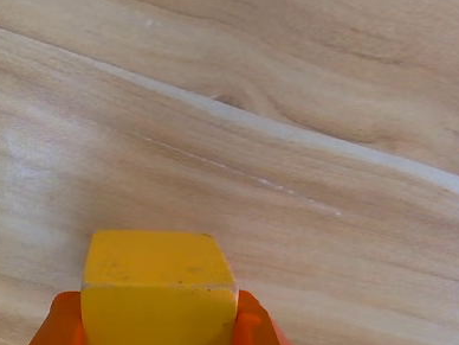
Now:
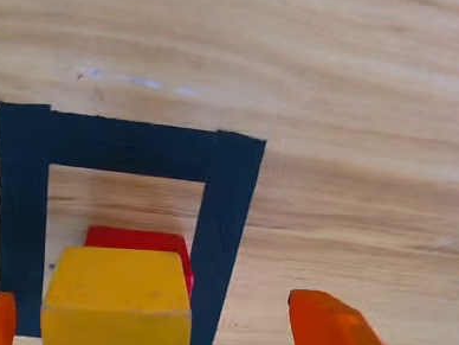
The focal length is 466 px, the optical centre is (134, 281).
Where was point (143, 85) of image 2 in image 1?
out of view
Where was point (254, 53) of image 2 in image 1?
out of view
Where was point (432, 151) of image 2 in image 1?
[18, 288]
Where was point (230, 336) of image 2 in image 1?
out of view
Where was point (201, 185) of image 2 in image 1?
out of view
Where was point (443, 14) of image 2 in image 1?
out of view
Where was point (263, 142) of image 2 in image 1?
out of view
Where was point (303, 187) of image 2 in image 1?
out of view
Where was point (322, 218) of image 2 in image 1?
out of view
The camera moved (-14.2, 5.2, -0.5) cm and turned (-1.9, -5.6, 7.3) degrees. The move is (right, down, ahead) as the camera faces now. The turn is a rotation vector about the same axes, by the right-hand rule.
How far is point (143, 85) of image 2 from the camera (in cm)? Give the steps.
Match in image 1: out of view, so can't triangulate
Estimated depth ≈ 16.9 cm
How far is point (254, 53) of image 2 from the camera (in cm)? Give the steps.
Match in image 1: out of view, so can't triangulate
Estimated depth ≈ 16.4 cm
